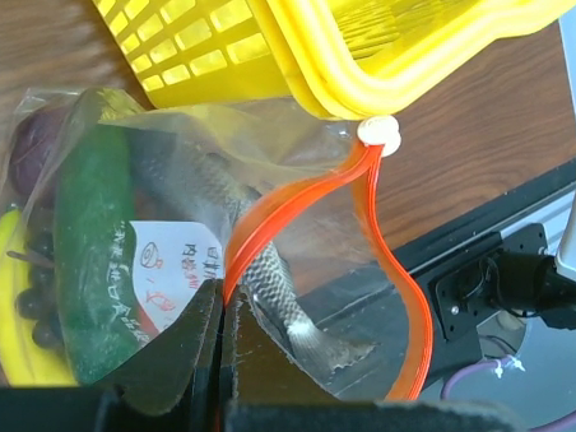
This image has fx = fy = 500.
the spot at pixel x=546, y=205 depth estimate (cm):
64.6
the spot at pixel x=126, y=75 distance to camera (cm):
35.3
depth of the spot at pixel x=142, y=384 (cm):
7.7
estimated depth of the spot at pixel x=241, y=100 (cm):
24.3
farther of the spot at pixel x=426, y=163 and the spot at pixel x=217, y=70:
spot at pixel x=426, y=163
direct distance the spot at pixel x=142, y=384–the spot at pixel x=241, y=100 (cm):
18.6
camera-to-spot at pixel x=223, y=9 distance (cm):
19.5
